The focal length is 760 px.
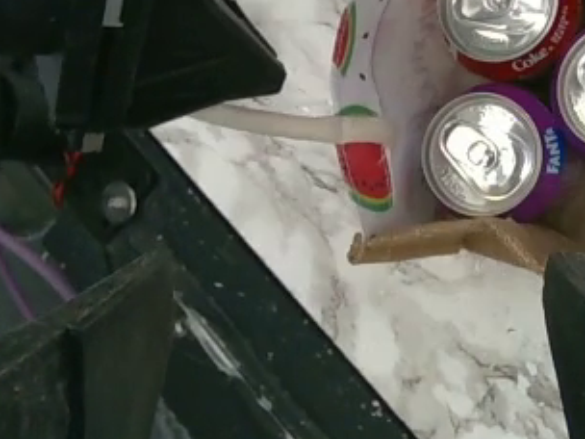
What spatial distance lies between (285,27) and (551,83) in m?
0.229

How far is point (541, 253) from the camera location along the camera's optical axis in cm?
28.4

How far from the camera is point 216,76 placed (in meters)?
0.302

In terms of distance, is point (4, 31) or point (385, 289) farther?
point (385, 289)

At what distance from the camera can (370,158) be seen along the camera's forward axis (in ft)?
1.055

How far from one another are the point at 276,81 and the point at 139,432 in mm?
214

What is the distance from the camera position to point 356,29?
32.3 cm

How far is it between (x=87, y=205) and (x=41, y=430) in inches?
19.76

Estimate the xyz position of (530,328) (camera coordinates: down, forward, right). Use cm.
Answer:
(6.3, 42.7, 13.7)

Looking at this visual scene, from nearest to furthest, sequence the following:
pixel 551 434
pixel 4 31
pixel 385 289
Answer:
pixel 4 31 → pixel 551 434 → pixel 385 289

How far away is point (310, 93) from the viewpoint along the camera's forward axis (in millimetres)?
490

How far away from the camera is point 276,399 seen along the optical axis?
51.1cm

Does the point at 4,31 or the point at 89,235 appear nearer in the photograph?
the point at 4,31

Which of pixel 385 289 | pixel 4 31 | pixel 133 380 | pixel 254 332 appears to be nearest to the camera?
pixel 133 380

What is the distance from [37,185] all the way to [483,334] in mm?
361

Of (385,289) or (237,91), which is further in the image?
(385,289)

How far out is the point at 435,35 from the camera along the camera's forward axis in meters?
0.360

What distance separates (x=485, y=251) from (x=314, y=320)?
219mm

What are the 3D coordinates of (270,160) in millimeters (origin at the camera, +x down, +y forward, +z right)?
(-39, 507, -13)

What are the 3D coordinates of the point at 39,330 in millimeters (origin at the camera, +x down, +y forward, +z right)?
(15, 109, -34)

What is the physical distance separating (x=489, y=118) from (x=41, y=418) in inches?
10.14

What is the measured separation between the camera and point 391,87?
0.344m

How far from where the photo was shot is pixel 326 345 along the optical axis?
0.493m
